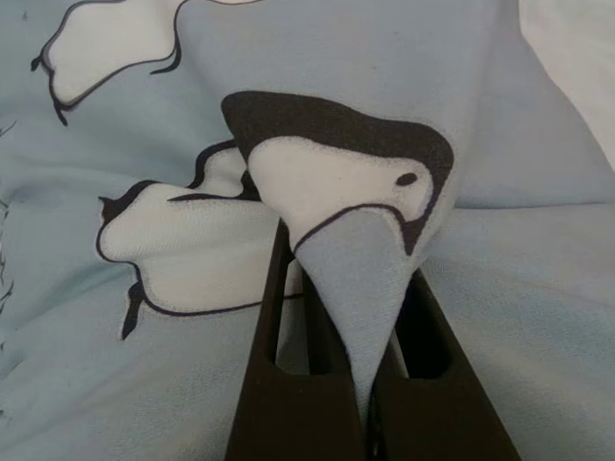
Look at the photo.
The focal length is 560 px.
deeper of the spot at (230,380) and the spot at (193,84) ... The spot at (193,84).
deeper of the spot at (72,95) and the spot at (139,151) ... The spot at (72,95).
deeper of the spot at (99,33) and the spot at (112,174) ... The spot at (99,33).
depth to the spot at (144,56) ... 0.194 metres.
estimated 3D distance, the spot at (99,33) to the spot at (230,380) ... 0.162 metres.
